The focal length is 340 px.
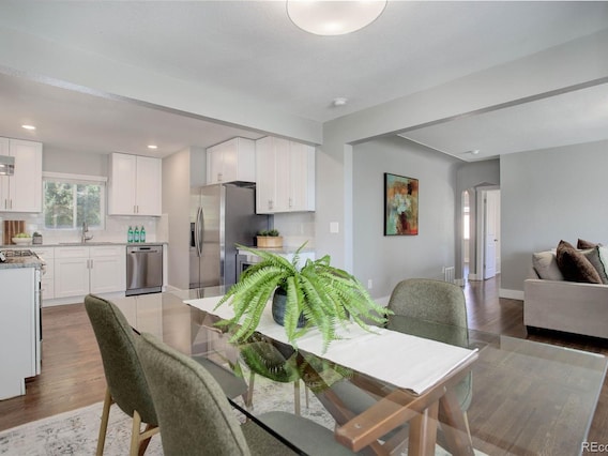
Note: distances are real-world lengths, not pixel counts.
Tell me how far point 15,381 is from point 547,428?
3.09 m

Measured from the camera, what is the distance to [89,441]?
6.01ft

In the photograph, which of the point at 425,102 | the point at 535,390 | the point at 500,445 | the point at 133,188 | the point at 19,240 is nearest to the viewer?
the point at 500,445

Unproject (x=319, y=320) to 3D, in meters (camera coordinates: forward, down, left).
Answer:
(1.24, 0.34, -0.06)

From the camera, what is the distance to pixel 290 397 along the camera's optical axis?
109cm

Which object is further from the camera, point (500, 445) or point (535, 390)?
point (535, 390)

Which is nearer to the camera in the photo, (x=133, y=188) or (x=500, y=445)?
(x=500, y=445)

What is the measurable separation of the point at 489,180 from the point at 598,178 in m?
1.65

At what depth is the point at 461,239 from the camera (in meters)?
6.61

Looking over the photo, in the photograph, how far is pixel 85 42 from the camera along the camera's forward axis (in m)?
2.27

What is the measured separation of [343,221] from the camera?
3.67 meters

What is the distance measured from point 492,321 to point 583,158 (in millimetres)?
2897

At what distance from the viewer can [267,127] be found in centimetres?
337

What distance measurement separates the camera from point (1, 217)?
16.2 feet

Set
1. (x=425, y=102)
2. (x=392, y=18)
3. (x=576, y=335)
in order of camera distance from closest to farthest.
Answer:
(x=392, y=18) < (x=425, y=102) < (x=576, y=335)

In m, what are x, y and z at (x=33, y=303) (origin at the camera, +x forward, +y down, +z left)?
(2.44, 0.54, 1.92)

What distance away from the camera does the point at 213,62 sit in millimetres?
2531

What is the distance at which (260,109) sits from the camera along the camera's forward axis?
10.8 ft

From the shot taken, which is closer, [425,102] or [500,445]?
[500,445]

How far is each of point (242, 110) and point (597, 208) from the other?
511 cm

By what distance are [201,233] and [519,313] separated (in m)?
4.47

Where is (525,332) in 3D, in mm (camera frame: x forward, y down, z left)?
(3689, 1142, -2421)

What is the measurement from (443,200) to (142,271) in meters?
5.39
